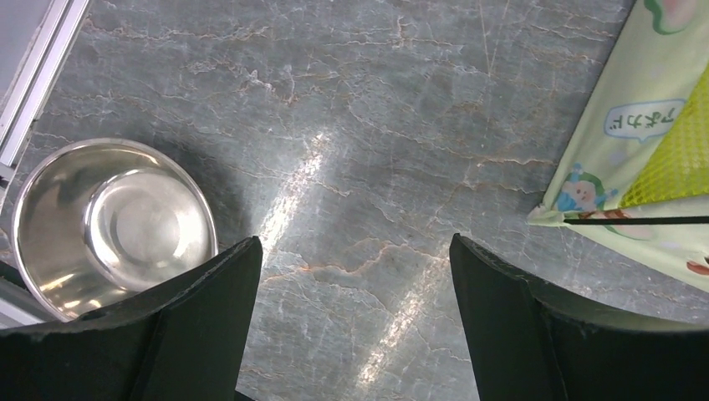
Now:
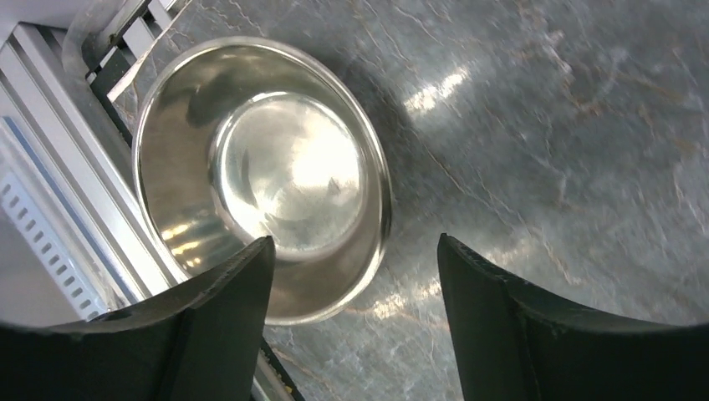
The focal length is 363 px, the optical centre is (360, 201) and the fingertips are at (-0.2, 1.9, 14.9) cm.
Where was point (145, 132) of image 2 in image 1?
[21, 217]
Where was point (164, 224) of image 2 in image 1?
[45, 279]
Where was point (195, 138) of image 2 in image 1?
[66, 213]
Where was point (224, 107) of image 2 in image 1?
[87, 188]
